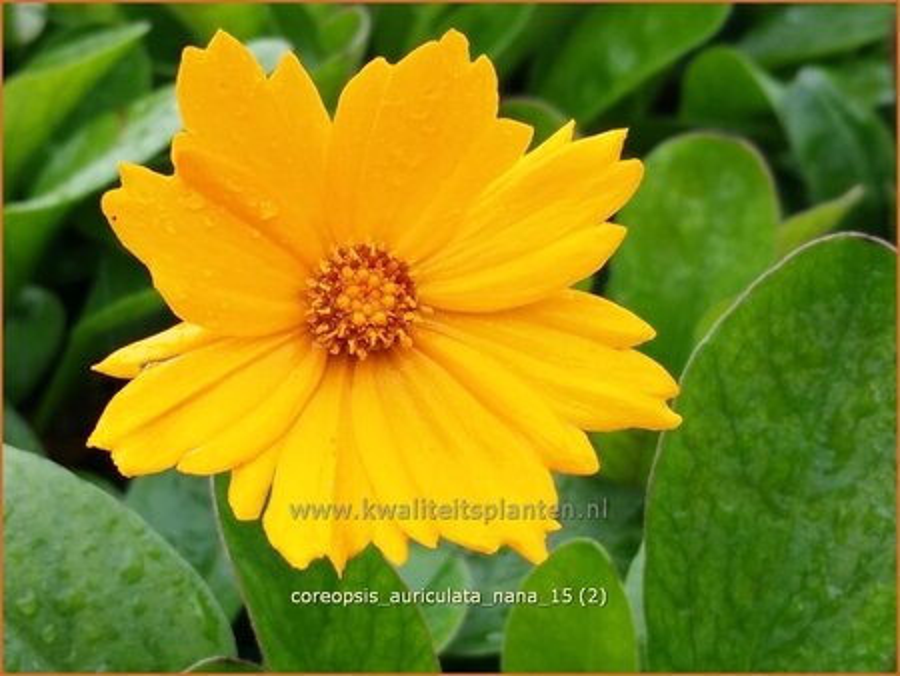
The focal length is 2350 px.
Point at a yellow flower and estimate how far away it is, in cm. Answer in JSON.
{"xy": [375, 305], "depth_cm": 18.8}
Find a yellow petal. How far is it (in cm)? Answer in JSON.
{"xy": [573, 369], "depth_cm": 18.1}
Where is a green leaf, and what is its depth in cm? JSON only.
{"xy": [693, 237], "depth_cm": 23.5}
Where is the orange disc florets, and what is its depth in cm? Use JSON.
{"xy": [361, 301], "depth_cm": 18.6}
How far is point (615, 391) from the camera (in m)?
0.18
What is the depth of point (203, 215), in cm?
17.6
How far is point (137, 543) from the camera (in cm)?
20.5
